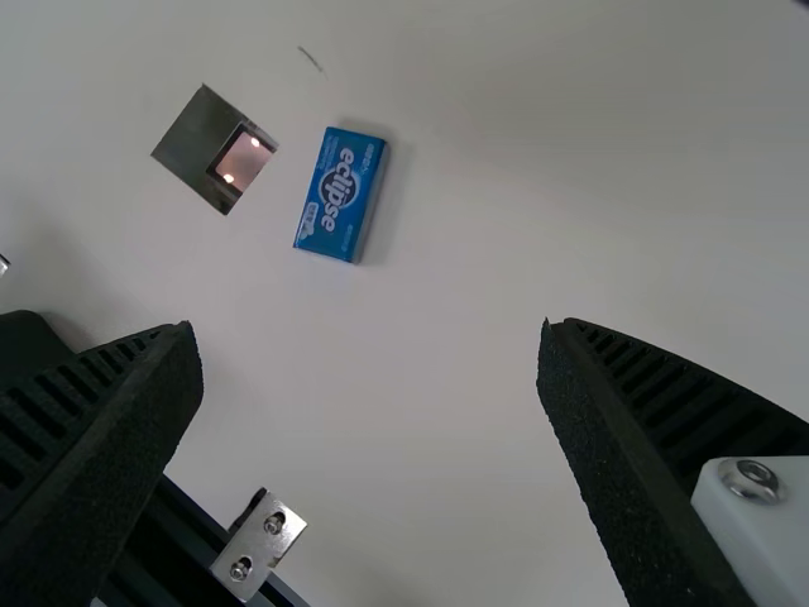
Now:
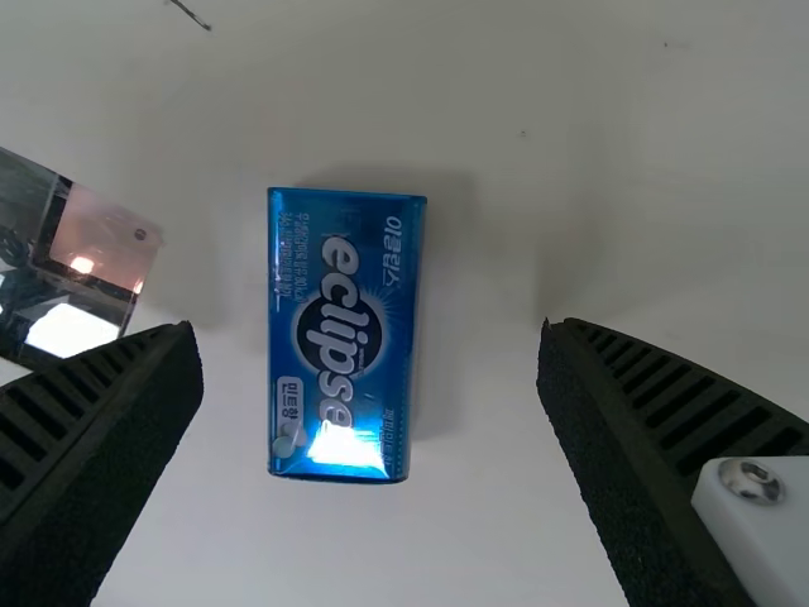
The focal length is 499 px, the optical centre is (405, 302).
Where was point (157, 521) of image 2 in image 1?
[230, 285]
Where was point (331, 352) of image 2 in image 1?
[333, 195]
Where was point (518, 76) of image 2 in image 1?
[441, 111]
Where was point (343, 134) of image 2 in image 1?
[363, 122]
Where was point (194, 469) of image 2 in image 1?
[256, 261]
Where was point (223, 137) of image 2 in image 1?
[314, 114]
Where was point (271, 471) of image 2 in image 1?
[294, 244]
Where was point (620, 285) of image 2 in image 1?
[472, 209]
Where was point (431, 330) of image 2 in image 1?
[382, 214]
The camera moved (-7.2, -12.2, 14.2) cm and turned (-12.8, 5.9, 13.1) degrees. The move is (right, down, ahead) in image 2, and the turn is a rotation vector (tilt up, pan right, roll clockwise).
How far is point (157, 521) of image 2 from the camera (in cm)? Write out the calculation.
Same point in image 1: (230, 285)
Lens distortion: small
With the camera's turn undone = (230, 285) rotated by (12.8, -5.9, -13.1) degrees = (153, 218)
Parallax in y = 218 − 521 = -303 px
Pixels from centre = 218 − 302 = -84 px
Depth = (focal length × move down − pixels from centre × move ahead) ÷ parallax = (499 × (-12.2) − (-84) × 14.2) ÷ (-303) = (-6087.8 − (-1192.8)) ÷ (-303) = -4895 ÷ (-303) = 16.2 cm
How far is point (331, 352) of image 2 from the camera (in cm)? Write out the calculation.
Same point in image 1: (333, 195)
Lens distortion: small
With the camera's turn undone = (333, 195) rotated by (12.8, -5.9, -13.1) degrees = (234, 95)
Parallax in y = 95 − 352 = -257 px
Pixels from centre = 95 − 302 = -207 px
Depth = (focal length × move down − pixels from centre × move ahead) ÷ parallax = (499 × (-12.2) − (-207) × 14.2) ÷ (-257) = (-6087.8 − (-2939.4)) ÷ (-257) = -3148.4 ÷ (-257) = 12.3 cm
